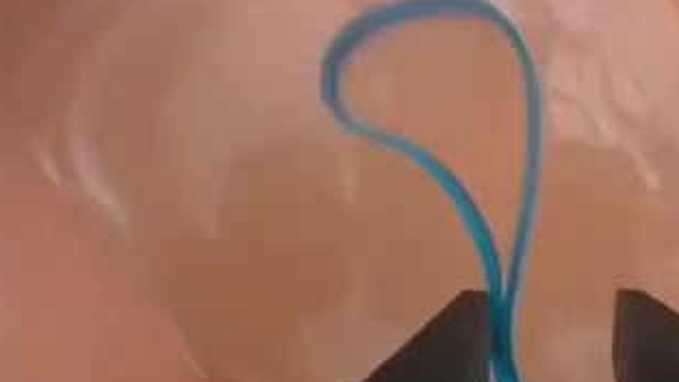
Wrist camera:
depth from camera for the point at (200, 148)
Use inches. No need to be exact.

Around 5 inches.

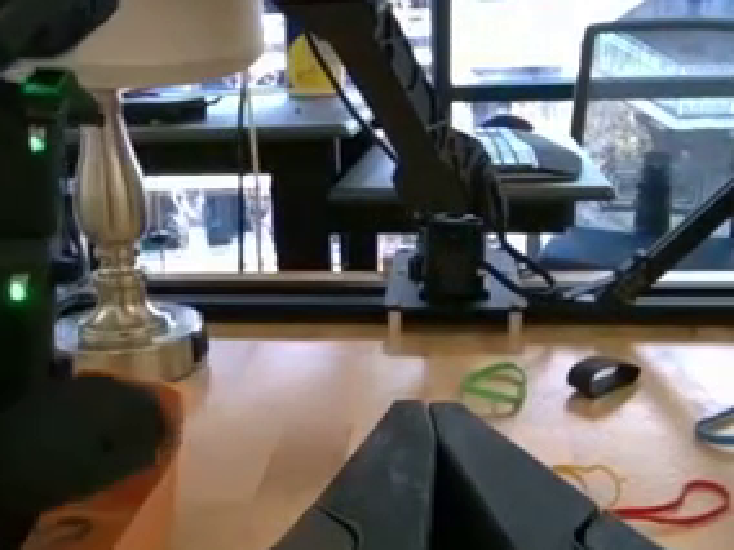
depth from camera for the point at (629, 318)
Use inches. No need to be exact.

Around 30 inches.

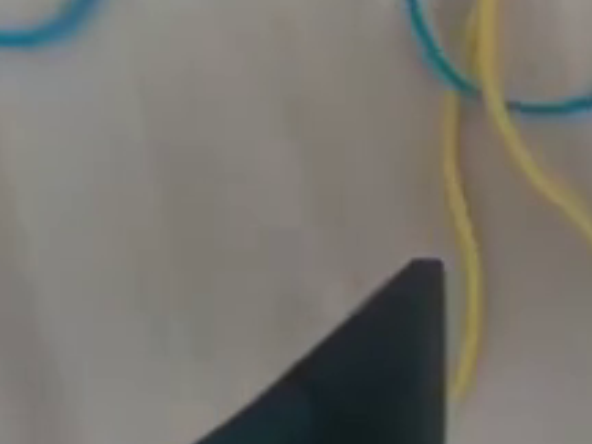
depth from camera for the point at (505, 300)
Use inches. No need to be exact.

Around 5 inches.

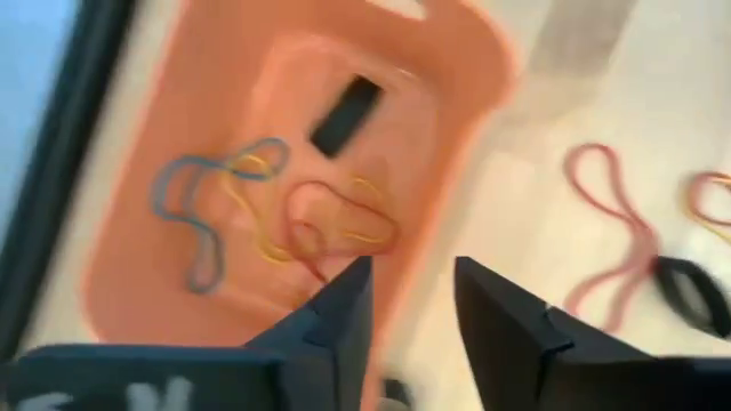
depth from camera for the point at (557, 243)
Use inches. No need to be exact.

Around 9 inches.

